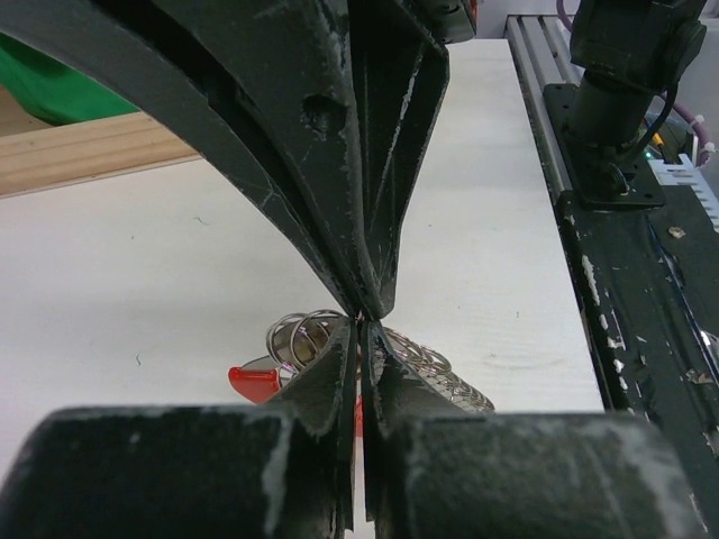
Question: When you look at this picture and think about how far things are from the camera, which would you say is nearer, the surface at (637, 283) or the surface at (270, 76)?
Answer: surface at (270, 76)

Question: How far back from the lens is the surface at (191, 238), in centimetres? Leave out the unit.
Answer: 36.9

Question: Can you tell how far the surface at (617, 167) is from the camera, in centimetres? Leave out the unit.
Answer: 38.8

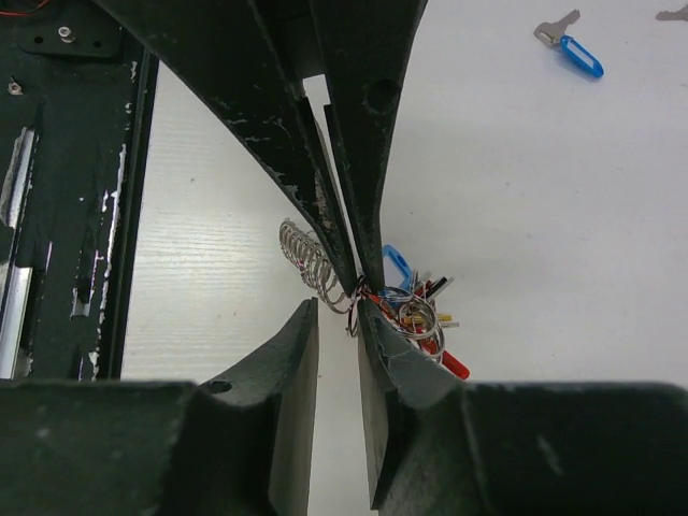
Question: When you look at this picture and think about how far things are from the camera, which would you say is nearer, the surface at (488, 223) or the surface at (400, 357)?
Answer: surface at (400, 357)

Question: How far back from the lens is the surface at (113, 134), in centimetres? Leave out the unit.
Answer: 29.5

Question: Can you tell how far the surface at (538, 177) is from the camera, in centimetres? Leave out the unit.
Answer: 32.3

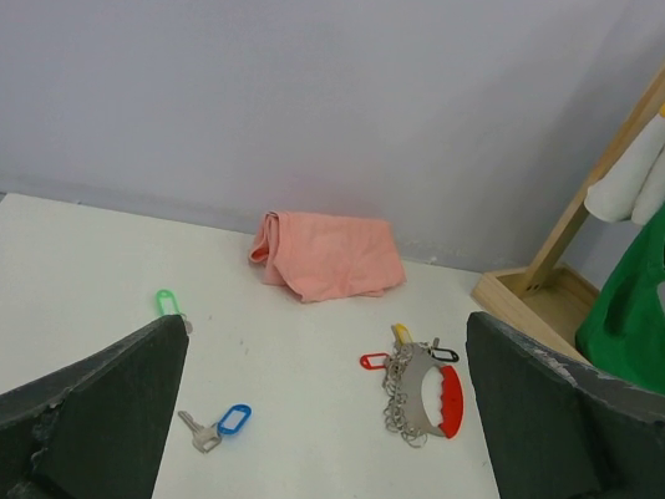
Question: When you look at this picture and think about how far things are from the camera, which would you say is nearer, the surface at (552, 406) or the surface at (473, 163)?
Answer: surface at (552, 406)

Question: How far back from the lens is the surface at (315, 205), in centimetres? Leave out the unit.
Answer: 78.4

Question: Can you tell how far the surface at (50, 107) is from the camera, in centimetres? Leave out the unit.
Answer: 63.2

